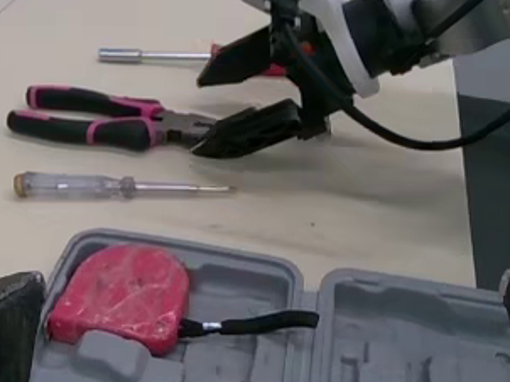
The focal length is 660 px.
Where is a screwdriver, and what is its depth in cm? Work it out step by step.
Location: (31, 185)
Edge pixels: (14, 185), (211, 185)
Size in the image = 211 - 14 = 197 px
Physical size ≈ 11.8 cm
Distance = focal length × physical size / size in the image = 660 × 11.8 / 197 = 39.5 cm
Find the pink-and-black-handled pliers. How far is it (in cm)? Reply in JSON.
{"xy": [139, 125], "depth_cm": 42.7}
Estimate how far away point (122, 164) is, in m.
0.422
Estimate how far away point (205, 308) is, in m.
0.322
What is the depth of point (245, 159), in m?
0.428
